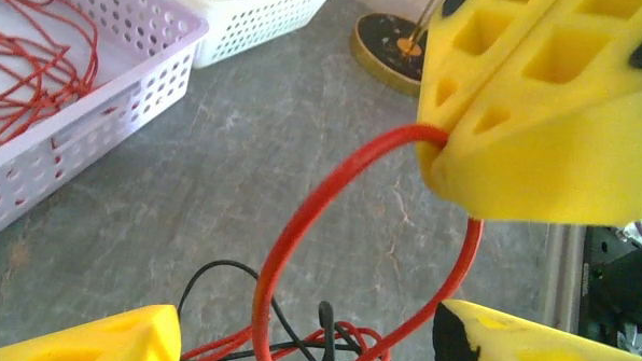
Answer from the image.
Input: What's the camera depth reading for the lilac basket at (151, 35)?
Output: approximately 38.3 cm
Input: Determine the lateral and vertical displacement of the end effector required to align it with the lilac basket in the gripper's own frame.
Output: 14.0 cm to the left / 1.4 cm up
